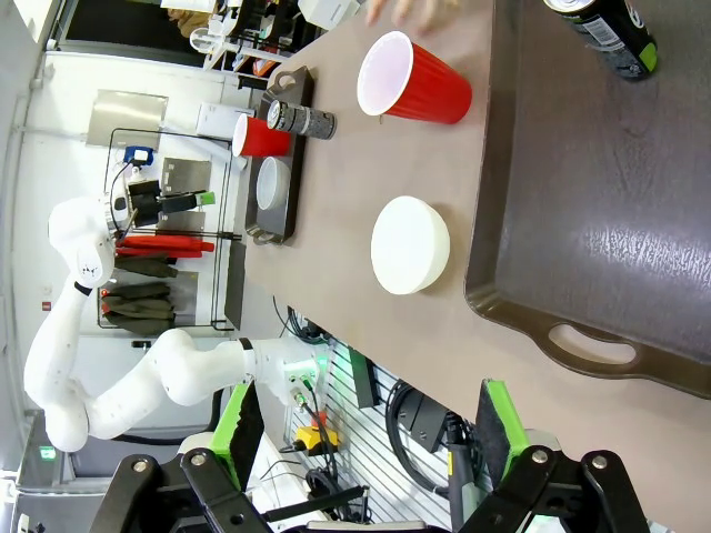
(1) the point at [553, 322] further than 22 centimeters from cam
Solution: Yes
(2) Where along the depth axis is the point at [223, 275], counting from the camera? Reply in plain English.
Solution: Roughly 440.7 centimeters from the viewpoint.
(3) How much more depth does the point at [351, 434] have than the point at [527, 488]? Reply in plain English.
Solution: 80.0 centimeters, approximately.
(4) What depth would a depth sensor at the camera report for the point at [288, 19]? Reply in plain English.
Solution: 387.0 centimeters, roughly.
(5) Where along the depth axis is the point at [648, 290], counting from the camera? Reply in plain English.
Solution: I'd estimate 26.0 centimeters.
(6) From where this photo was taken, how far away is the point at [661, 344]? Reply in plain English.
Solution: 24.8 centimeters.
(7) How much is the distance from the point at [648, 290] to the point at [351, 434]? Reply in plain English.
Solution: Close to 75.6 centimeters.
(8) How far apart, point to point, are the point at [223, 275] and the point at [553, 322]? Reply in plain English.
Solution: Straight line: 443.0 centimeters.
